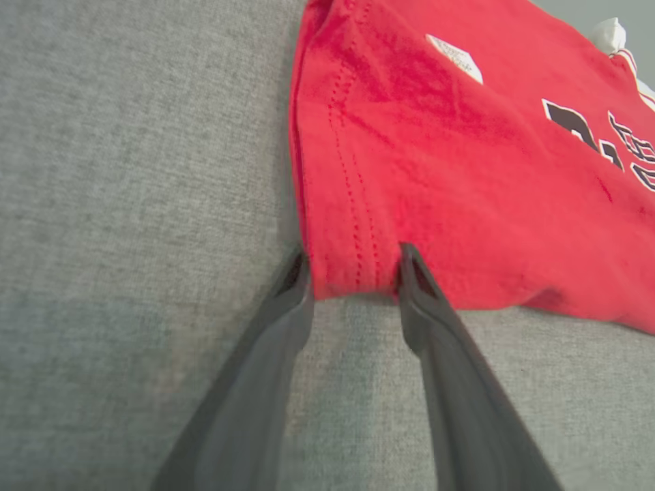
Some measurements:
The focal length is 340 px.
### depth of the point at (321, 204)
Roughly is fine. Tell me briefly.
Approximately 4 in.

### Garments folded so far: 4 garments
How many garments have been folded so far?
4 garments

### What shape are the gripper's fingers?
They are long and narrow, tapering toward their tips.

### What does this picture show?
Two dark gripper fingers are at the edge of a red garment with black and white markings, which lies on a grey fabric surface.

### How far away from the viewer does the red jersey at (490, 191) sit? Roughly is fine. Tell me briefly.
Roughly 5 in from the viewpoint.

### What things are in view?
A red garment, a grey fabric surface and two gripper fingers are in view.

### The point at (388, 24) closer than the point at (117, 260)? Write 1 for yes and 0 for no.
0

